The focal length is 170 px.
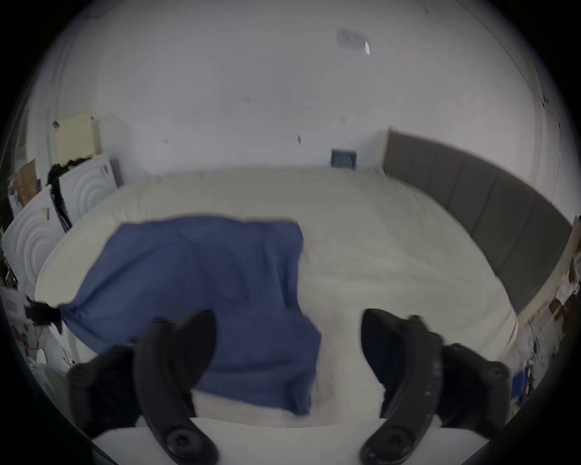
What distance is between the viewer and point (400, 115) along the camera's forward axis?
0.866 m

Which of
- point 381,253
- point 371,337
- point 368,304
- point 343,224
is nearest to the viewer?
point 371,337

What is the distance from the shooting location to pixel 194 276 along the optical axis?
0.311 m

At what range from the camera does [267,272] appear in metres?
0.322

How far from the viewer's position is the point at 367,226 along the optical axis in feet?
1.499

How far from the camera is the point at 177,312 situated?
0.243m

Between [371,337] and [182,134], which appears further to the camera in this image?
[182,134]

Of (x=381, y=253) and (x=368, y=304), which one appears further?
(x=381, y=253)

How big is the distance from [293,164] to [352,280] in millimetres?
967

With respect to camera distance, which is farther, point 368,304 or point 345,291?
point 345,291

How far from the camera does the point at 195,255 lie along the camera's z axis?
351 millimetres

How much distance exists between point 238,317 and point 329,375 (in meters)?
0.164

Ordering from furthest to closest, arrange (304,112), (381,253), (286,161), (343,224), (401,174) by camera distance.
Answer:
1. (286,161)
2. (304,112)
3. (401,174)
4. (343,224)
5. (381,253)

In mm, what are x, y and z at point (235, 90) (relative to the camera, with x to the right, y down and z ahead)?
(-343, -890, 790)

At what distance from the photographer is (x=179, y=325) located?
0.065 meters

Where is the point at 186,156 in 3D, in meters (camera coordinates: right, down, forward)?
(-0.747, -0.547, 1.013)

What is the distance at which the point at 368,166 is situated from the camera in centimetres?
110.4

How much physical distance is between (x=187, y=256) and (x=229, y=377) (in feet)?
0.908

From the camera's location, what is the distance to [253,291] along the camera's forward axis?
292 mm

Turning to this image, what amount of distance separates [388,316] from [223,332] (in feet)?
0.785

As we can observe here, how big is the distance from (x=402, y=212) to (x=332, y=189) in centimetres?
29.2

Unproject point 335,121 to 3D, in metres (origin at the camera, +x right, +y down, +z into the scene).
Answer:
(0.289, -0.717, 0.933)

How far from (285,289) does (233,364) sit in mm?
158
